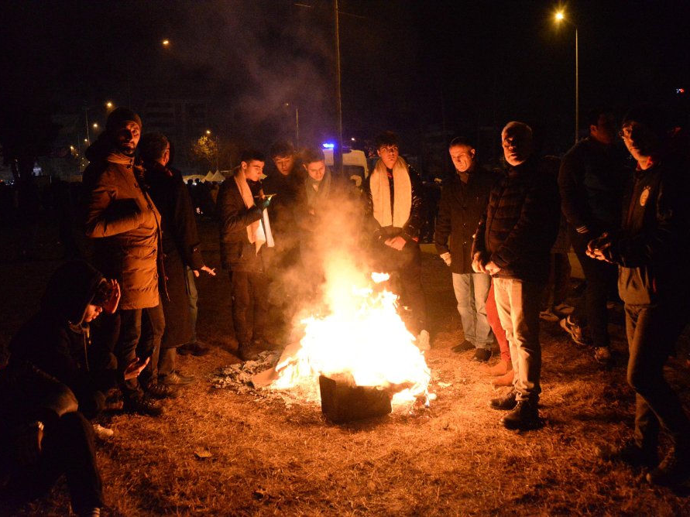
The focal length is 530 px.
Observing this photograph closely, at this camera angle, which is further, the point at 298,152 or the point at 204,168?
the point at 204,168

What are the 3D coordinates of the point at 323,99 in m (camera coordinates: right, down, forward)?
(-0.53, -3.89, 13.01)

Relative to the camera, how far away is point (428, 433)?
14.4ft

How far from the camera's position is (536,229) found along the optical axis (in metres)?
4.33

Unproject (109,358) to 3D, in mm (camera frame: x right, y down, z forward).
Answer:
(-1688, 720, 3857)

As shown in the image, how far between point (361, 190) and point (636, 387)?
180 inches

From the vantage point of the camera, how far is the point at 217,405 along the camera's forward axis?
5.09 metres

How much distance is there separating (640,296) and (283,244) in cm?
474

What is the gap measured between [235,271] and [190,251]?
93 centimetres

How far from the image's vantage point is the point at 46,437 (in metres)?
3.07

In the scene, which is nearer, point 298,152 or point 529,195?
point 529,195

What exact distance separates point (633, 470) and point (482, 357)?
2.51m

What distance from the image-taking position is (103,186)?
4.36 meters

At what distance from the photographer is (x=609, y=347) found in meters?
5.50

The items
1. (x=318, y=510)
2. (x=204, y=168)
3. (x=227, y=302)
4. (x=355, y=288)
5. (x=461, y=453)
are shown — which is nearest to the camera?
(x=318, y=510)

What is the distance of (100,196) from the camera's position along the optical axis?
4.35m

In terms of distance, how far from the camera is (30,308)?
927cm

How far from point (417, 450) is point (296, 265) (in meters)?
3.74

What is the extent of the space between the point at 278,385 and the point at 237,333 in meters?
1.21

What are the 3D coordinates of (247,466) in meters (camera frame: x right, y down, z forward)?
(-0.72, 1.54, 3.95)

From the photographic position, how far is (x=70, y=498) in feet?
10.9

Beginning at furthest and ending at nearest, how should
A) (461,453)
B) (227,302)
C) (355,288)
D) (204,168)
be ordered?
1. (204,168)
2. (227,302)
3. (355,288)
4. (461,453)

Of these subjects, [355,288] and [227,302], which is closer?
[355,288]
